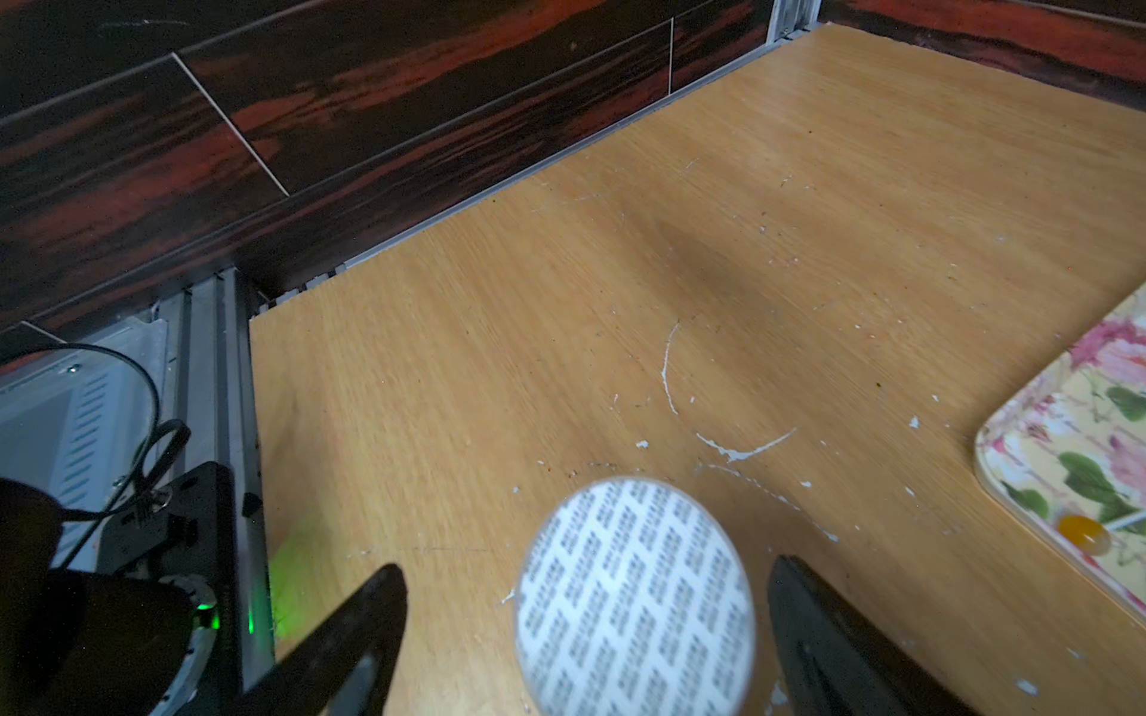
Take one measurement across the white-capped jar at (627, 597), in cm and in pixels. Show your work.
Physical size ≈ 5.4 cm
Edge pixels: (514, 597), (751, 597)
Size in pixels = 751 - 514 = 237 px
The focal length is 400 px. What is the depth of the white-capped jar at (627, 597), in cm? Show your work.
Depth = focal length * physical size / size in pixels = 400 * 5.4 / 237 = 9.1 cm
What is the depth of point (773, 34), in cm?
54.4
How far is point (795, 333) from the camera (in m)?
0.262
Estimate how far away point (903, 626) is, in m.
0.175
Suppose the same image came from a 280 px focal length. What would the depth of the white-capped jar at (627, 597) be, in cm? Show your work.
Depth = focal length * physical size / size in pixels = 280 * 5.4 / 237 = 6.4 cm
